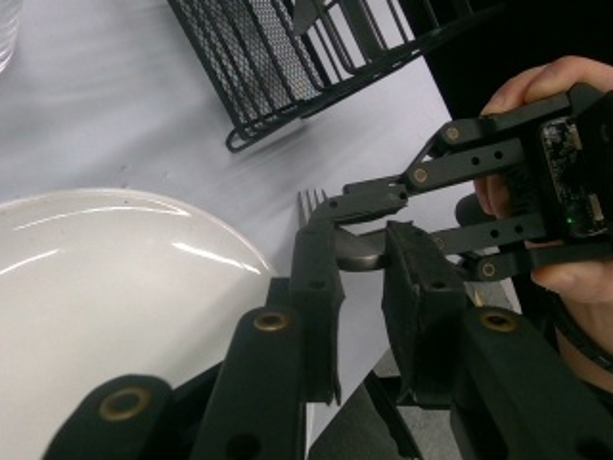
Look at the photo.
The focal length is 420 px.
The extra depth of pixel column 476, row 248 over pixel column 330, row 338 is 0.089 m.
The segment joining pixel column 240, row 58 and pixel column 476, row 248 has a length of 0.194 m.
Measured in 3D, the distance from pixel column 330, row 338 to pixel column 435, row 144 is 0.123 m.
